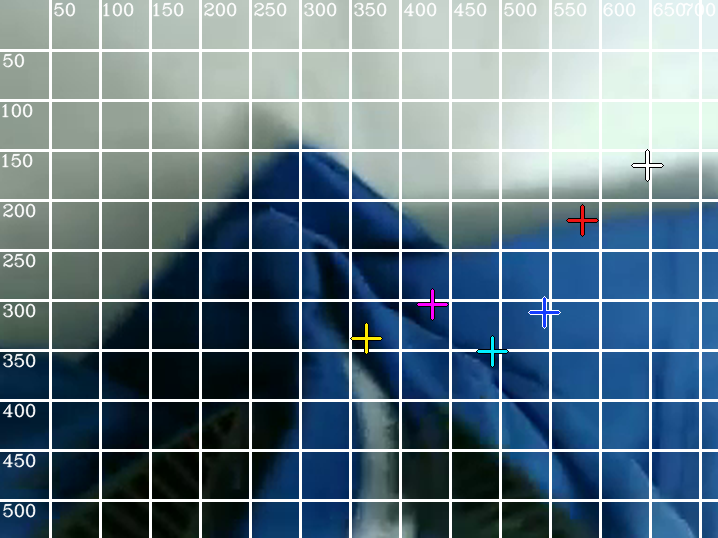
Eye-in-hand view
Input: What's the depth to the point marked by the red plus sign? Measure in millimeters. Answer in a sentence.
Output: Measured from the camera, the point marked by the red plus sign is 169mm away.
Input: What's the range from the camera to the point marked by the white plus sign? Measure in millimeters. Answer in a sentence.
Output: From where the picture was taken, the point marked by the white plus sign is about 167mm away.
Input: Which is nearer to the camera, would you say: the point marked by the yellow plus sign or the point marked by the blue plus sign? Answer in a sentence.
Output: Looking at the point marked by the yellow plus sign and the point marked by the blue plus sign, the camera sits closer to the point marked by the yellow plus sign.
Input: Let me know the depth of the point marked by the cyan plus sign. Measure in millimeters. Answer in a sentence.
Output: The point marked by the cyan plus sign lies at roughly 163mm from the camera.
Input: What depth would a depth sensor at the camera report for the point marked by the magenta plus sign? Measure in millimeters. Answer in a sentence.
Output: The camera's distance to the point marked by the magenta plus sign comes out to 159mm.
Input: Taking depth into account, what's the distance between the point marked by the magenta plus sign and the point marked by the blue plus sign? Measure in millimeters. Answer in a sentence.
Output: As the crow flies, the point marked by the magenta plus sign to the point marked by the blue plus sign is 22mm.
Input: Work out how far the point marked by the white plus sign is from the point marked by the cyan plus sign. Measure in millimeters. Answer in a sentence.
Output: From the point marked by the white plus sign to the point marked by the cyan plus sign it is 47mm.
